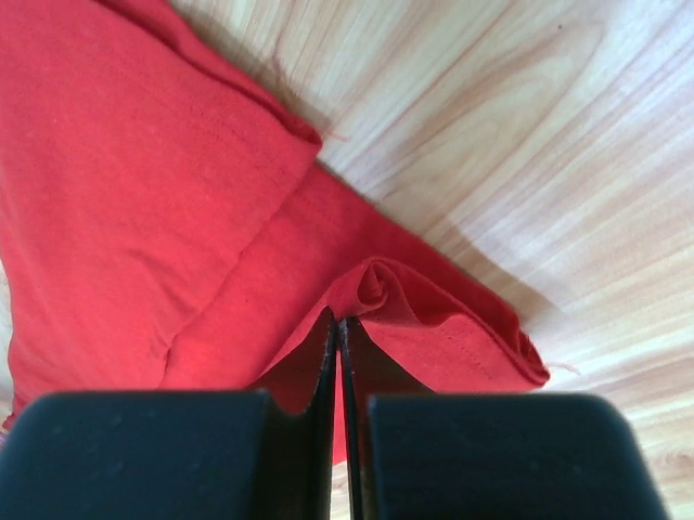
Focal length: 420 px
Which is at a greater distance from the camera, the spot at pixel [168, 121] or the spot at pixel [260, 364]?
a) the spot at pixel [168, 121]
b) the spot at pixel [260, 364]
b
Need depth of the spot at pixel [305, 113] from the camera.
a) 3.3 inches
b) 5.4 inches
b
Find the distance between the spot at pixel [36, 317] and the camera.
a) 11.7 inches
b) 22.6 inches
a
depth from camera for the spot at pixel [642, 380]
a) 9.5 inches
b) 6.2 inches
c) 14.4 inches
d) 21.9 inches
b
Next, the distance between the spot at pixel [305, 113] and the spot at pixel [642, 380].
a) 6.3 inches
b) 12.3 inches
a
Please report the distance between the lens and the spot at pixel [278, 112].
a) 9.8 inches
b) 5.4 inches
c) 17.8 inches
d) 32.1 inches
b
